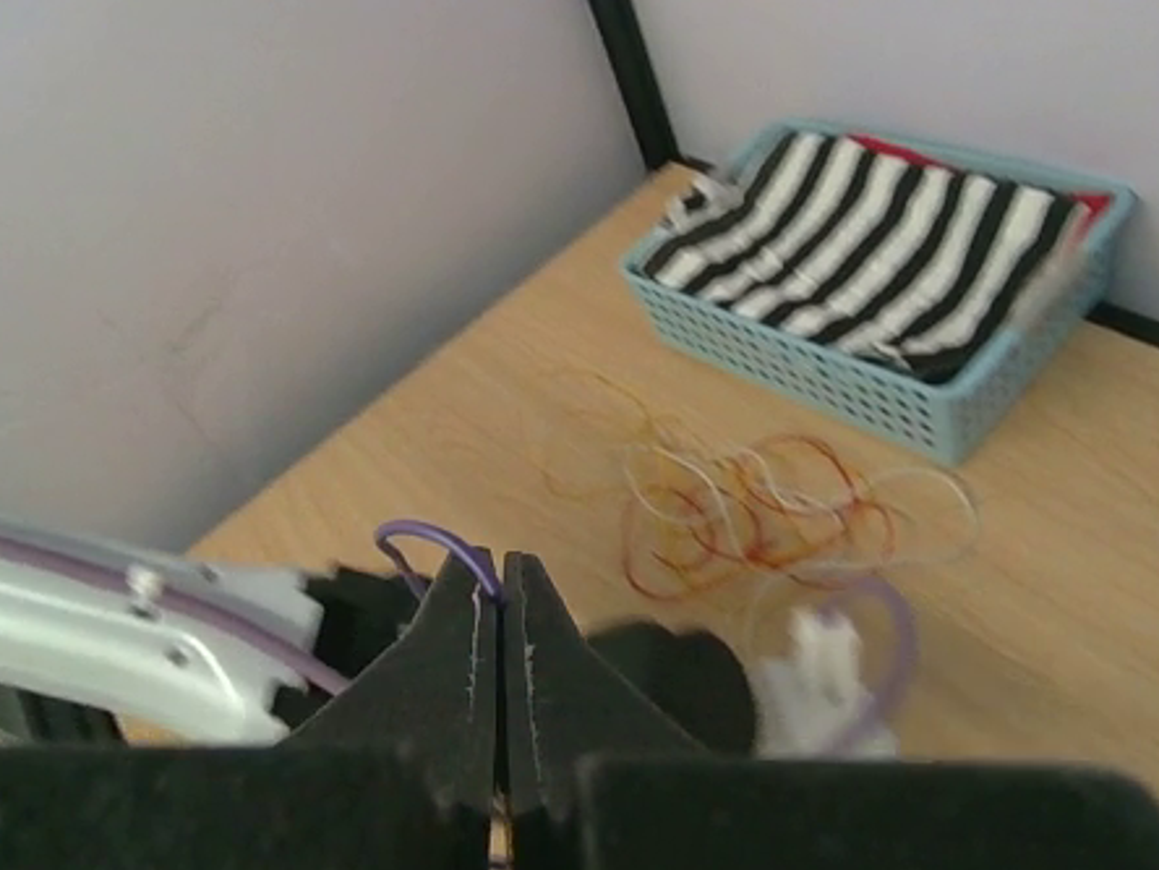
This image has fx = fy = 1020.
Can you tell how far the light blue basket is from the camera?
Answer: 61.6 cm.
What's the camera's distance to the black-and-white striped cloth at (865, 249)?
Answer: 73.9 cm.
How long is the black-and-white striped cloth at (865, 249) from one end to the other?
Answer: 26.1 cm.
